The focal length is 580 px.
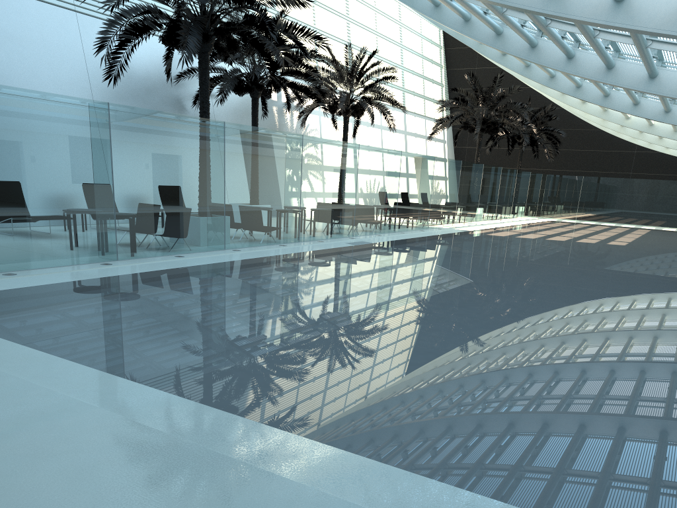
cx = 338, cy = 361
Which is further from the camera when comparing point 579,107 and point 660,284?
point 579,107

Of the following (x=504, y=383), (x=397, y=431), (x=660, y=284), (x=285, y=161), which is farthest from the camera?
(x=285, y=161)

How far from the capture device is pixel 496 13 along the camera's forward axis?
1154 centimetres

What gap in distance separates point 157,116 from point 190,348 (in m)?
6.73

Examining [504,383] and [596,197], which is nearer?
[504,383]

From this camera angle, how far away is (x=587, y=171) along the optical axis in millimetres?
36226

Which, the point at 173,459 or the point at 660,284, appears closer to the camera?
the point at 173,459

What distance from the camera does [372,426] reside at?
4.16 metres

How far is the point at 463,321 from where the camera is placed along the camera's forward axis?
7605mm

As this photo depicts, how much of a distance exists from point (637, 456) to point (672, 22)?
22.5ft

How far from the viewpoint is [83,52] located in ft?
53.6

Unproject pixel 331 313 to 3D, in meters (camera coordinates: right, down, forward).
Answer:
(-0.09, -0.63, 7.61)

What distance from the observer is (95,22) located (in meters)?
16.6

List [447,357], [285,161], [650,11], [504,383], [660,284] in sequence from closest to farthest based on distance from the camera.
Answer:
[504,383] → [447,357] → [650,11] → [660,284] → [285,161]

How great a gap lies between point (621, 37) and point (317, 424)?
35.0ft

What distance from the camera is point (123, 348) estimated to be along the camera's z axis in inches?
221

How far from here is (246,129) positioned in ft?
41.4

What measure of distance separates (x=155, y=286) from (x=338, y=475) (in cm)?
621

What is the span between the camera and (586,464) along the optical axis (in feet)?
12.4

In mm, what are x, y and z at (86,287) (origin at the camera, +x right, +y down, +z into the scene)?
(-3619, -1063, 8292)

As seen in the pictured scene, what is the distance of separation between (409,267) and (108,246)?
5.90 meters

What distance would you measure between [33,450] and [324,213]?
43.6 ft

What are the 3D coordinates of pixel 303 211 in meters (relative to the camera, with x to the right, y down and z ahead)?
(-0.90, -3.90, 15.01)
